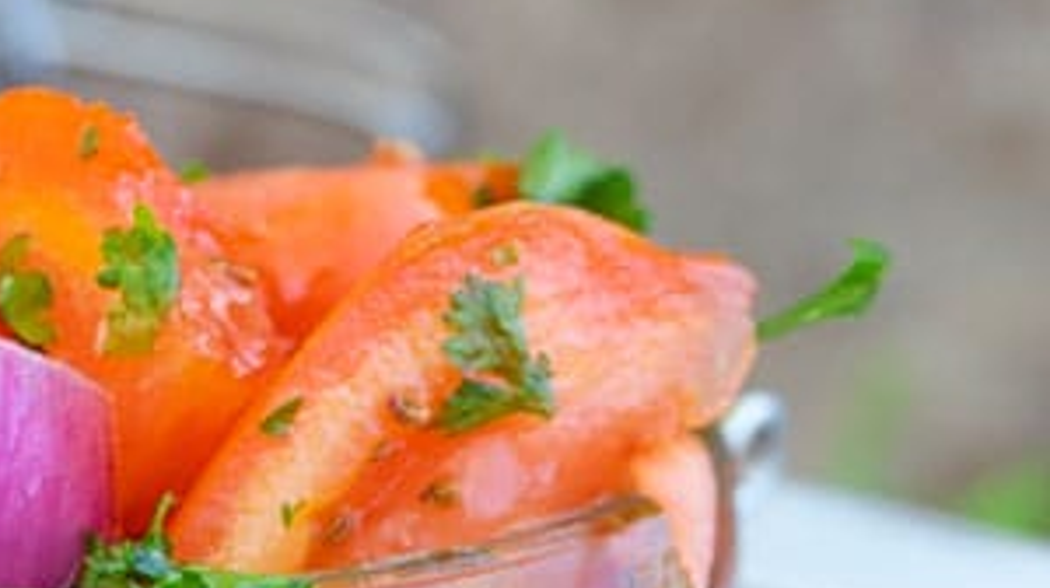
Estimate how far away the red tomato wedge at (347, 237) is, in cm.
60.7
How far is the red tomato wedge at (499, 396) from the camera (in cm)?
58.4
